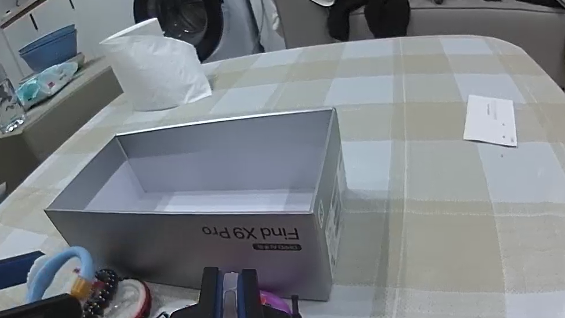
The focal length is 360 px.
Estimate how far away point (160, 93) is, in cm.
47.5
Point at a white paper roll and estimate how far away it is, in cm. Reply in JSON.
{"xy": [160, 72], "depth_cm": 47.2}
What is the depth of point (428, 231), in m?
0.189
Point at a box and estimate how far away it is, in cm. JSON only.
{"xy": [169, 229], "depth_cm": 18.0}
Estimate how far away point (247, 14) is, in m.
1.375
